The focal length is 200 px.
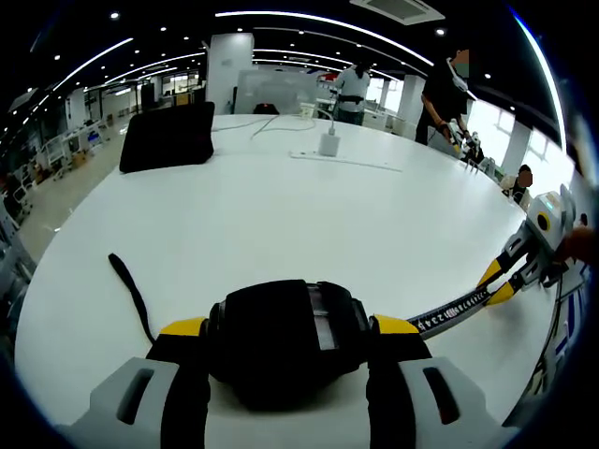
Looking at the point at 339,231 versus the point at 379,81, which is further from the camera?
the point at 379,81

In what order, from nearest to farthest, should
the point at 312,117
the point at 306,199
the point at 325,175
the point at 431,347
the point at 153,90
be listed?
the point at 431,347 < the point at 306,199 < the point at 325,175 < the point at 312,117 < the point at 153,90

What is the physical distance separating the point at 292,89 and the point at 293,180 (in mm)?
873

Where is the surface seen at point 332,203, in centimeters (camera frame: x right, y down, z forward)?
(5.6, -3.7, 28.9)

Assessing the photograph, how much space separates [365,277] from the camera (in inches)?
7.53

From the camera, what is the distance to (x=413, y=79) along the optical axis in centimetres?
385.6

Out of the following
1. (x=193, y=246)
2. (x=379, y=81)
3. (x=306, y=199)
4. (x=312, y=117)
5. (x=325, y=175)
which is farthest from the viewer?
(x=379, y=81)

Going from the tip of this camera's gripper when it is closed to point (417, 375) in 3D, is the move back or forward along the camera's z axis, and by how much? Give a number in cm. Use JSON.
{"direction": "back", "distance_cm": 6.9}

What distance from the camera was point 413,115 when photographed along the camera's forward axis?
435.5 centimetres

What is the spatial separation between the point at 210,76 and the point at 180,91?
0.984 m

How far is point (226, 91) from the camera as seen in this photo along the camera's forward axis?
11.937ft

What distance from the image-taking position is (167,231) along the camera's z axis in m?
0.206

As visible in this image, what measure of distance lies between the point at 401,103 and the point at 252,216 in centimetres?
662.9

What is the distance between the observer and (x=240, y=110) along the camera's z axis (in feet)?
2.951

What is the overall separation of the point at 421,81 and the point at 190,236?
6718 mm

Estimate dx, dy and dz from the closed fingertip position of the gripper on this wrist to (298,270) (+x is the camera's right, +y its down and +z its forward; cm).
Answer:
(0.0, -1.8, 7.5)

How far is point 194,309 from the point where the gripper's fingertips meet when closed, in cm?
9.4

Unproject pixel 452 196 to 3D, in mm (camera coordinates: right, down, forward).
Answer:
(433, -87, 412)

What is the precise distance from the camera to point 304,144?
50.1cm

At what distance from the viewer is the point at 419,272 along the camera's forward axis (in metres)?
0.202

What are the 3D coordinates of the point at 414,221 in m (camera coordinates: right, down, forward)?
(0.197, -0.012, 0.285)

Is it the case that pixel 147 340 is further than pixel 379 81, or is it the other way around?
pixel 379 81

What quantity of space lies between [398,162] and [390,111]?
6077mm

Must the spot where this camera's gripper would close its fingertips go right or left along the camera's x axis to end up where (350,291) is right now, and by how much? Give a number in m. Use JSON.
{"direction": "right", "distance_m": 0.050}

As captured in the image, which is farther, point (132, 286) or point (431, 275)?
point (431, 275)

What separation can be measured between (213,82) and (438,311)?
5.201 m

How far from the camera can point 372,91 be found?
4.877 meters
